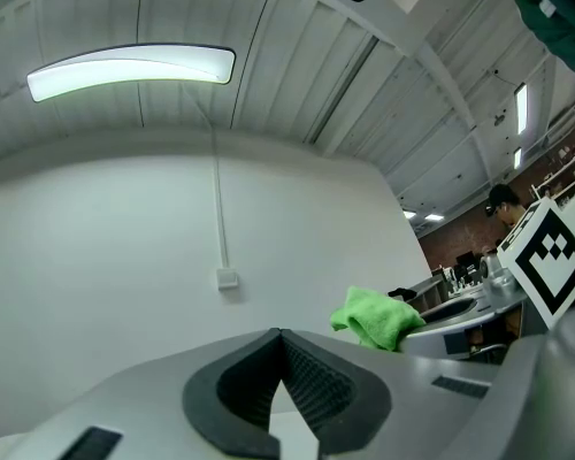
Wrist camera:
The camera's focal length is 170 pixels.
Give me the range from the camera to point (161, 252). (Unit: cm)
It's about 65.9 cm away.

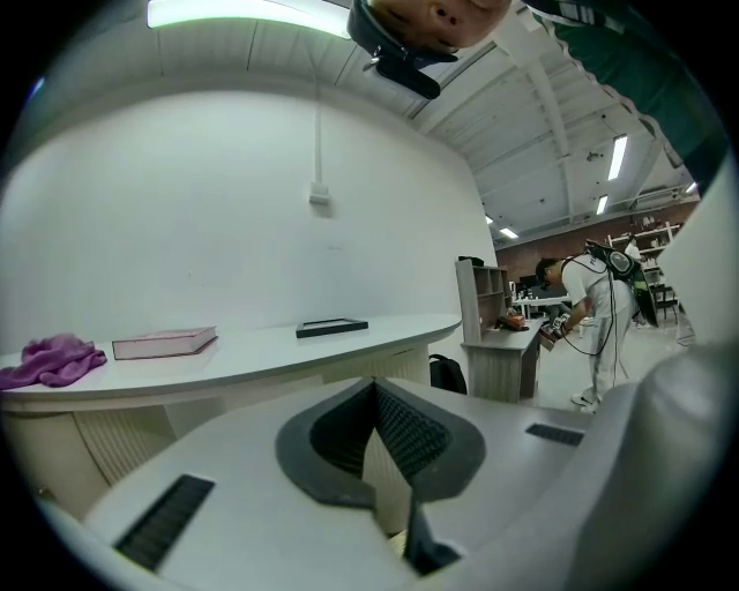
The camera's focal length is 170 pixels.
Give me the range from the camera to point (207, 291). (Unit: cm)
It's about 48.2 cm away.

